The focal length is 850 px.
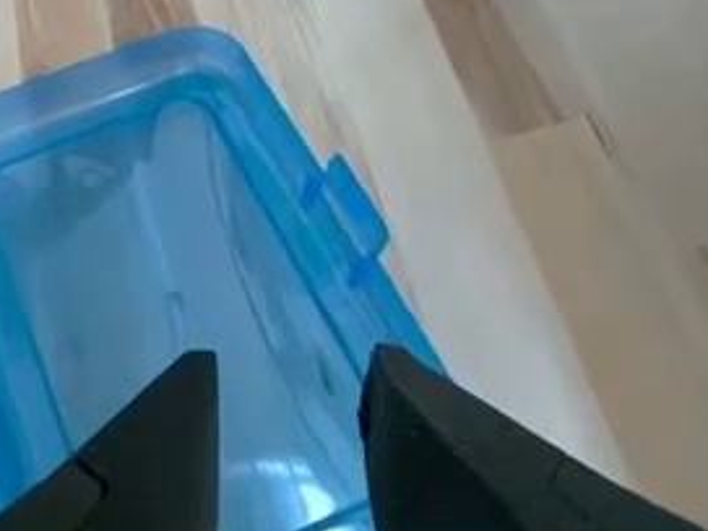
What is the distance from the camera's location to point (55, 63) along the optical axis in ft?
1.151

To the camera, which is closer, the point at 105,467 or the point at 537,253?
the point at 105,467

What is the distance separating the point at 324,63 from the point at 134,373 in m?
0.146

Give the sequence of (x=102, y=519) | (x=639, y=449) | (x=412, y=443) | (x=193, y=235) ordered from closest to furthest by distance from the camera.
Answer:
1. (x=102, y=519)
2. (x=412, y=443)
3. (x=639, y=449)
4. (x=193, y=235)

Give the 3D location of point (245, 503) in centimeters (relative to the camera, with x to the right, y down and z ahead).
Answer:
(-3.5, 7.5, 26.7)

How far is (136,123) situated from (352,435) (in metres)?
0.152

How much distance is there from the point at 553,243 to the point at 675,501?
0.089 meters

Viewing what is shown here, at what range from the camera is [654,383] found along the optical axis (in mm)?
283

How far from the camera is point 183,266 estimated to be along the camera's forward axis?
0.304m

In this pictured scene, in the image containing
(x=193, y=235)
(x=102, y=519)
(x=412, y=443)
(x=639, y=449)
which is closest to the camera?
(x=102, y=519)

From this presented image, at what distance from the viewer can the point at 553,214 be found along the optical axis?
31.0 cm

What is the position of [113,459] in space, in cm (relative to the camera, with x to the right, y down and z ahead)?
(-2.1, 1.7, 7.1)

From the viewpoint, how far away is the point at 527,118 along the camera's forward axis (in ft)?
1.075

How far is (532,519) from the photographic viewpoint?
0.067 m

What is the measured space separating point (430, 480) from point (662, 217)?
247mm

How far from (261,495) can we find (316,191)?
0.107 meters

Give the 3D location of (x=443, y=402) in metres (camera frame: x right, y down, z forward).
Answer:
(0.009, 0.014, 0.091)

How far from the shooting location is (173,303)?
11.73 inches

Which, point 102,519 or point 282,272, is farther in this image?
point 282,272

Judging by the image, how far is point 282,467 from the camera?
0.893 feet

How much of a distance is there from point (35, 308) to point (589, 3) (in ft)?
0.803

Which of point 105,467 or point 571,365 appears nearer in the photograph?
point 105,467

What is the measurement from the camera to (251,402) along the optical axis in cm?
28.2
